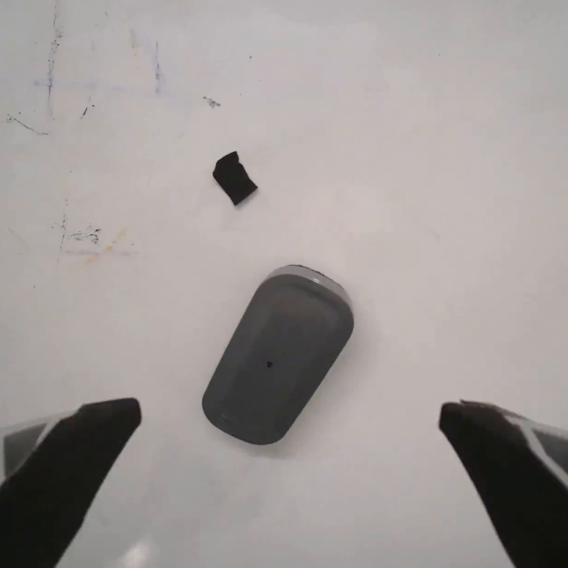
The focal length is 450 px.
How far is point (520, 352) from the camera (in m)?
0.255
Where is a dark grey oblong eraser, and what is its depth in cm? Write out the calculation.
Location: (293, 331)
Edges: (234, 331), (321, 380)
Span in the image = sqrt((321 - 234)^2 + (380 - 331)^2) = 100 px
True span: about 5.7 cm
Depth = focal length * true span / span in the image = 450 * 5.7 / 100 = 25.6 cm
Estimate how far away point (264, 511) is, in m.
0.336
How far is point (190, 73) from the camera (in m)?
0.223
